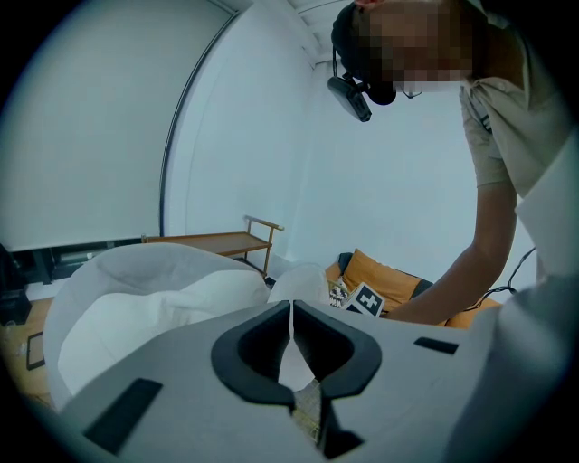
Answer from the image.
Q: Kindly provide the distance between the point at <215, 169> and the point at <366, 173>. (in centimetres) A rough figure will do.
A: 119
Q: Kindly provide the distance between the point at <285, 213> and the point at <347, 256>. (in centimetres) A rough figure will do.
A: 77
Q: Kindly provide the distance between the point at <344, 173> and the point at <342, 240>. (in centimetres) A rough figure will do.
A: 63
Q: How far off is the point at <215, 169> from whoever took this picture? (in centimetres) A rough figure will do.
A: 76
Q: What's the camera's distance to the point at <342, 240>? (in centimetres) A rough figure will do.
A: 123
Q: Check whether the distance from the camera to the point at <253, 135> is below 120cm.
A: Yes.
